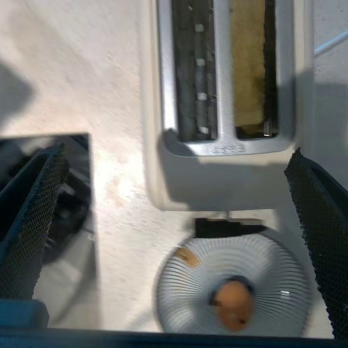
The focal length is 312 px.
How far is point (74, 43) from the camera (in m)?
0.397
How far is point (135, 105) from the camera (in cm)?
39.5
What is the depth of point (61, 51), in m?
0.400
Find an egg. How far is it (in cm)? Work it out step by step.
Pixel: (233, 302)
Edges: (217, 317), (251, 294)
Apparent size = √((251 - 217)² + (317 - 294)²) = 41 px
Actual size ≈ 4.9 cm
Distance = focal length · actual size / apparent size = 312 · 4.9 / 41 = 37.3 cm
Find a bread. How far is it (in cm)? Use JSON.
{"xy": [248, 72], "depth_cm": 22.4}
